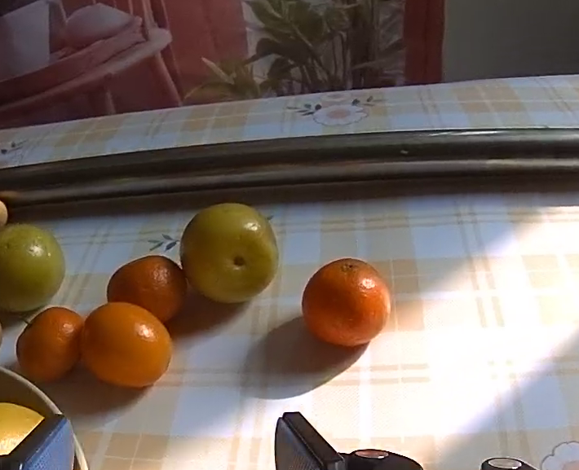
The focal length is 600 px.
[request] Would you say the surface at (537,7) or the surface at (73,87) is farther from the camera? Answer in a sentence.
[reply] Between the surface at (537,7) and the surface at (73,87), the one lying at greater depth is the surface at (537,7).
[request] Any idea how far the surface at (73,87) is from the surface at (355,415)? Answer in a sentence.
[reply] The 3D distance between the surface at (73,87) and the surface at (355,415) comes to 24.7 in.
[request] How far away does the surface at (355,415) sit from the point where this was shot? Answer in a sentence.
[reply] From where the picture was taken, the surface at (355,415) is about 9.2 in away.
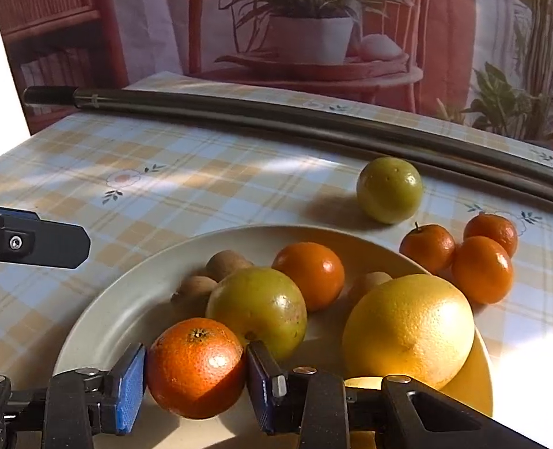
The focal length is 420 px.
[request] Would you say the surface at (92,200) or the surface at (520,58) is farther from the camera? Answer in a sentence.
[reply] Between the surface at (92,200) and the surface at (520,58), the one lying at greater depth is the surface at (520,58).
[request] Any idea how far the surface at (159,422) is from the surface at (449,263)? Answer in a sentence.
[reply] The 3D distance between the surface at (159,422) and the surface at (449,263) comes to 7.0 in.
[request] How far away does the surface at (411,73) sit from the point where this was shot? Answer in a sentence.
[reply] From where the picture was taken, the surface at (411,73) is about 29.2 in away.
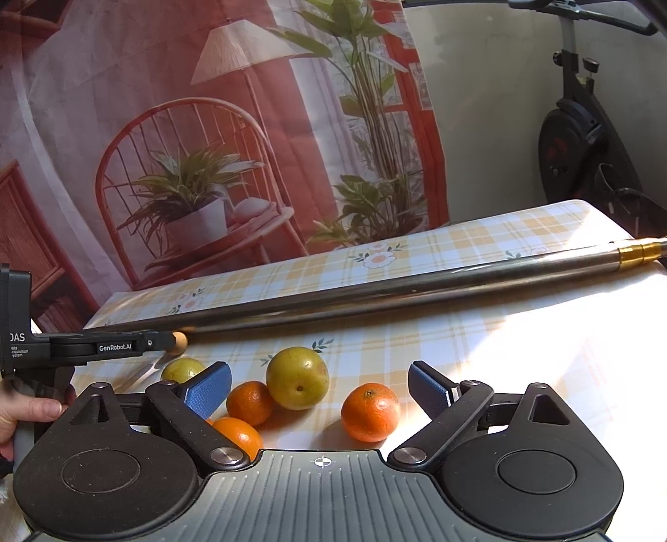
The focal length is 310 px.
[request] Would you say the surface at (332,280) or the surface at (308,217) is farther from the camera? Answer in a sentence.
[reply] Between the surface at (332,280) and the surface at (308,217), the one lying at greater depth is the surface at (308,217).
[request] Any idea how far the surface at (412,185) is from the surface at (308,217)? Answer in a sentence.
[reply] The 3D distance between the surface at (412,185) and the surface at (308,217) comes to 12.5 in.
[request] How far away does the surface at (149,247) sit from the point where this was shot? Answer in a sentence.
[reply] From where the picture was taken, the surface at (149,247) is about 24.5 in away.
